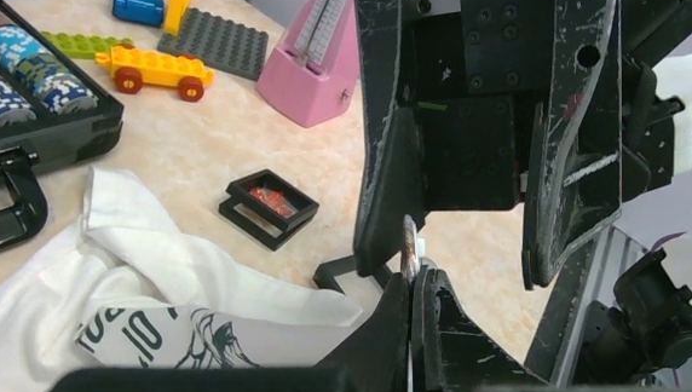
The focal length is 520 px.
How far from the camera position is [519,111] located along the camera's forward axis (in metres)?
0.21

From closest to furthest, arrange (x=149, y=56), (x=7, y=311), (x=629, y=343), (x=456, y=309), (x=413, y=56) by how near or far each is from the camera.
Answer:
(x=456, y=309) → (x=413, y=56) → (x=7, y=311) → (x=629, y=343) → (x=149, y=56)

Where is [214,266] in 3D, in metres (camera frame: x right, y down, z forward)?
(-0.108, 0.060, 0.456)

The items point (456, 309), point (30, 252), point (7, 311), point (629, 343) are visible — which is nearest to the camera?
point (456, 309)

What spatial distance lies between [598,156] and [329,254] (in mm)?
371

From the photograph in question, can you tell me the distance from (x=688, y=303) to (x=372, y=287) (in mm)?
291

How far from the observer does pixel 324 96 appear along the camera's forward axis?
0.67 meters

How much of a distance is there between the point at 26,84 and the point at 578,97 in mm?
475

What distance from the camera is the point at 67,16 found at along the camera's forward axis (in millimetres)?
679

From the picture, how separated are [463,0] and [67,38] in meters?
0.56

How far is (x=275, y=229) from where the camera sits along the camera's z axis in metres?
0.52

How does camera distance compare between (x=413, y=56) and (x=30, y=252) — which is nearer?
(x=413, y=56)

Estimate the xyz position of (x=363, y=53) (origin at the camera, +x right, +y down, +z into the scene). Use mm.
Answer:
(8, -56, 211)

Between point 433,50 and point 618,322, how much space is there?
0.39 metres

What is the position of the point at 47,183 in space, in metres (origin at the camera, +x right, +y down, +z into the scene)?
(-0.251, -0.010, 0.482)

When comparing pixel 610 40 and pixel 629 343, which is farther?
pixel 629 343

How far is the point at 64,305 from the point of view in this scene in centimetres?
40.4

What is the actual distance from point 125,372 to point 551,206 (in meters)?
0.14

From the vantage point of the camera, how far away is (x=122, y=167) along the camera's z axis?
1.734ft

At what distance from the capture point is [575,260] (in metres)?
0.69

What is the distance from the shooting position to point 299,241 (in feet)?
1.75

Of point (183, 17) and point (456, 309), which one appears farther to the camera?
point (183, 17)

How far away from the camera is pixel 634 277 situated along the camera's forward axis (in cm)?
46.6
